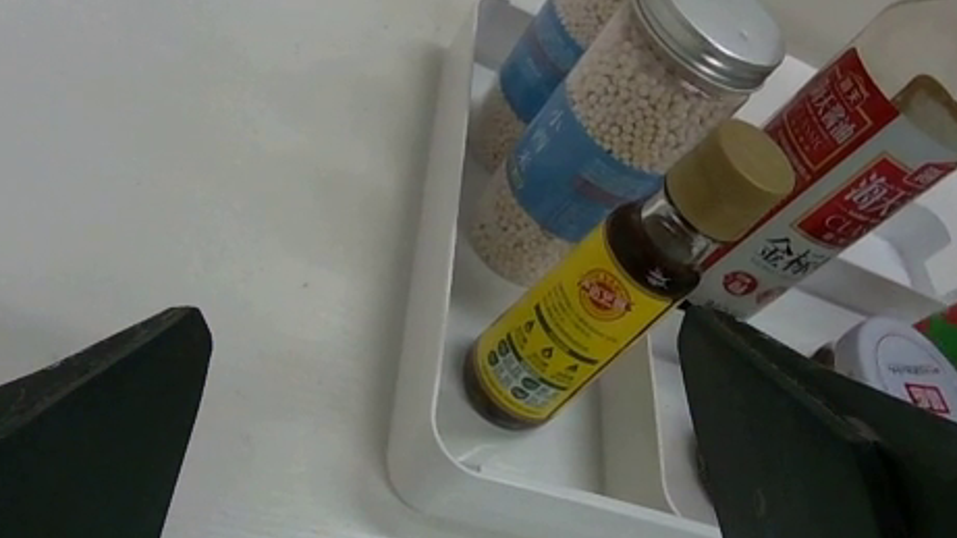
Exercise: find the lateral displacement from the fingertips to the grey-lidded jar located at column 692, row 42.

0.080m right

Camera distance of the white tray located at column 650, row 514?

0.281m

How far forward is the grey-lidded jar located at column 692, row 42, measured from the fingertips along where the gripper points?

0.139m

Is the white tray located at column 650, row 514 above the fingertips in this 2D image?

no

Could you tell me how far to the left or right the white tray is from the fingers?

0.069m right

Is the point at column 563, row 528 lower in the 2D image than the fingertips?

yes

